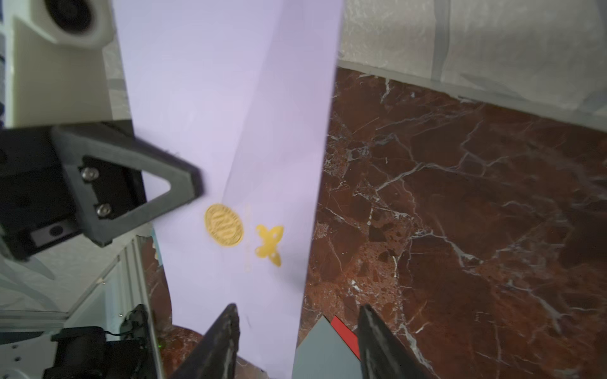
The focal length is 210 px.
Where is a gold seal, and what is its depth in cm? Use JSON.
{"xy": [222, 220], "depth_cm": 11.9}
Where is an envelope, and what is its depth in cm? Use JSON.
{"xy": [228, 65], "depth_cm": 8.6}
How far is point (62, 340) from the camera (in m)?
0.337
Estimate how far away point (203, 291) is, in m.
0.151
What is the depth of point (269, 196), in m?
0.102
